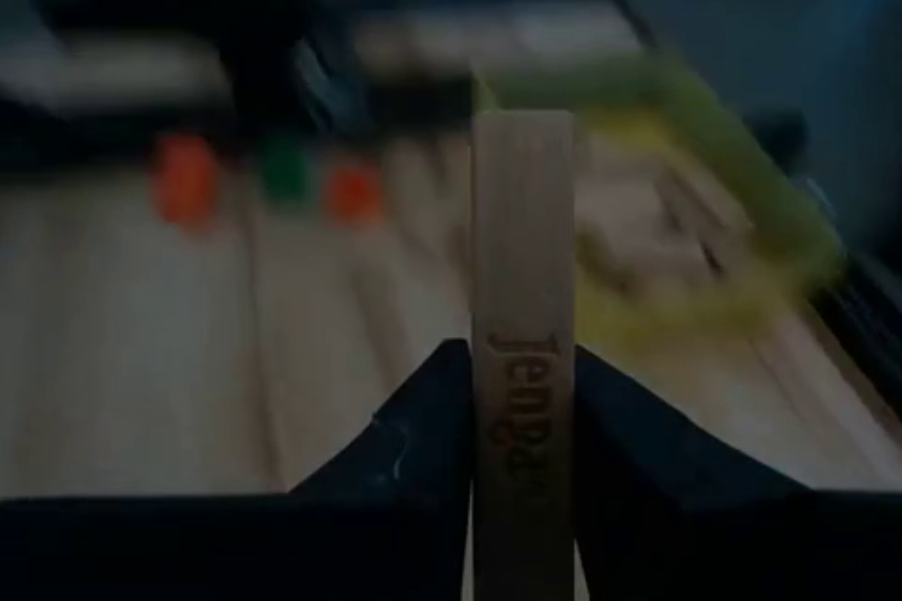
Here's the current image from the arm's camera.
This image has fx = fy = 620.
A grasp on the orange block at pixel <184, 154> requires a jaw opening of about 4.2 cm.
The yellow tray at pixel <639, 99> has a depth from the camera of 58.0 cm.
